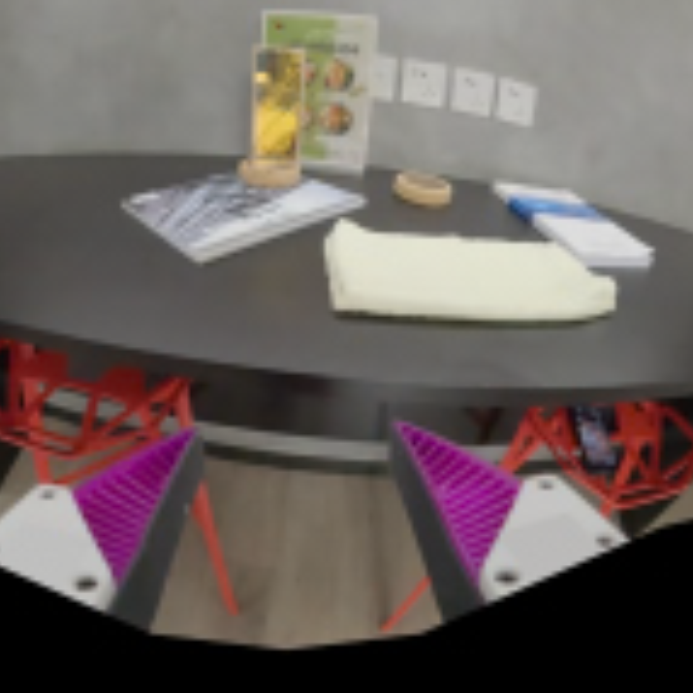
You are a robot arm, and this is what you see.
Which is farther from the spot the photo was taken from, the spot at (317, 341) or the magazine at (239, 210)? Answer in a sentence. Looking at the spot at (317, 341) and the magazine at (239, 210), the one further back is the magazine at (239, 210).
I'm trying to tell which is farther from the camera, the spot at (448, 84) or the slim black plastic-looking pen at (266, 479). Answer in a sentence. No slim black plastic-looking pen in view, so I can't say.
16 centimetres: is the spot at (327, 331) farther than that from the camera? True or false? True
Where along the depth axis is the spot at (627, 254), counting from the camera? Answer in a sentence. By my estimate, the spot at (627, 254) is 58.5 centimetres from the camera.
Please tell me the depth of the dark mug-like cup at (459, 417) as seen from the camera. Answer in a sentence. The camera can't see the dark mug-like cup from here.
